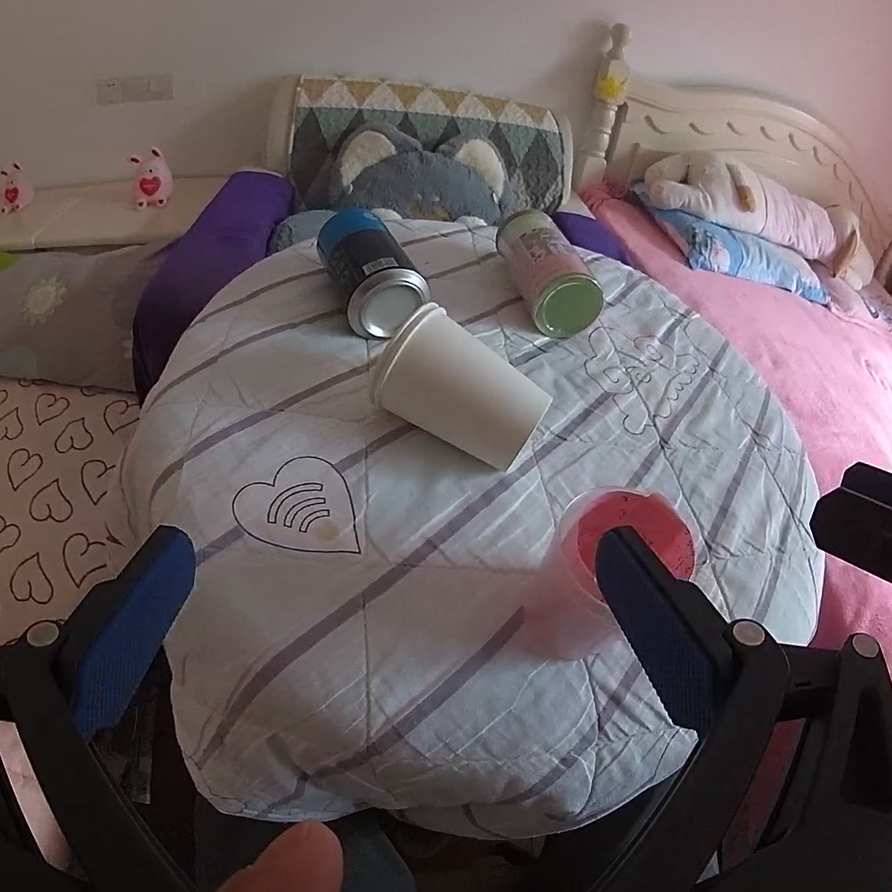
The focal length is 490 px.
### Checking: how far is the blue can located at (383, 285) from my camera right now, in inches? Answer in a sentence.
In camera coordinates, the blue can located at (383, 285) has a depth of 13.1 inches.

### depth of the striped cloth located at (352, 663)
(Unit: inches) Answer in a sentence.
The camera sees the striped cloth located at (352, 663) at a depth of 7.5 inches.

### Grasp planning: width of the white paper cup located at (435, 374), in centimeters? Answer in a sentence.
The span of the white paper cup located at (435, 374) from edge to edge is 5.8 centimeters.

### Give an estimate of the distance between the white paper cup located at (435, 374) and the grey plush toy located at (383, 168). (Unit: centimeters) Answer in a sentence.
Measured point to point, the white paper cup located at (435, 374) and the grey plush toy located at (383, 168) are 81.6 centimeters apart.

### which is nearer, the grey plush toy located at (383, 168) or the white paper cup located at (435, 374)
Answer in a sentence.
Between the grey plush toy located at (383, 168) and the white paper cup located at (435, 374), the one that comes first in depth is the white paper cup.

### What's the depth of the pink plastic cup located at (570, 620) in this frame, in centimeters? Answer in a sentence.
From the viewpoint of this photo, the pink plastic cup located at (570, 620) is 17.9 centimeters away.

